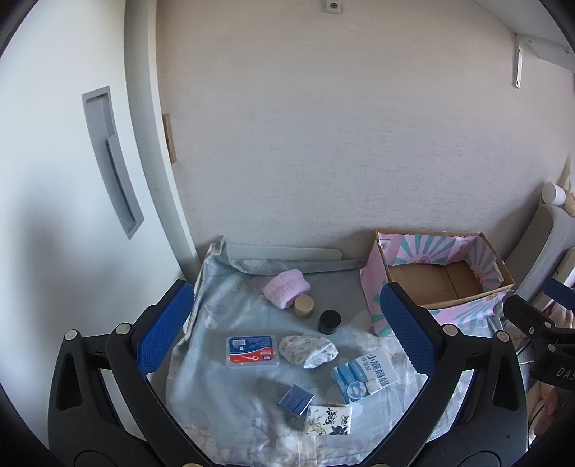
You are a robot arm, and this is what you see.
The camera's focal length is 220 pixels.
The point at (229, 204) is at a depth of 42cm.
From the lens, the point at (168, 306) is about 8cm away.
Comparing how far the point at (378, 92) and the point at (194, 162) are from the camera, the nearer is the point at (378, 92).
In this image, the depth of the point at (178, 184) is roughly 39cm.
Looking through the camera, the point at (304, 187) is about 37cm away.
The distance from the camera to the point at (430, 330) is 6cm.
